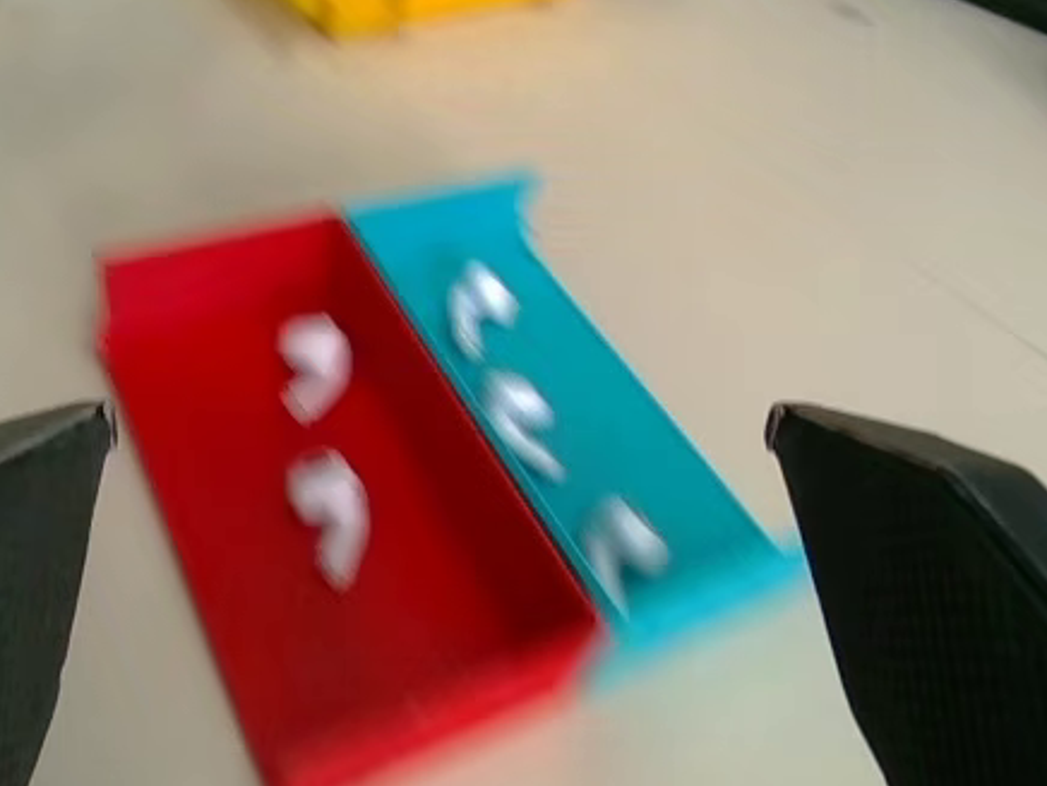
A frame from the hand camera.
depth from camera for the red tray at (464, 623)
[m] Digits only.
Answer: 0.231
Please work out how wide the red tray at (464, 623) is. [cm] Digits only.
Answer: 7.9
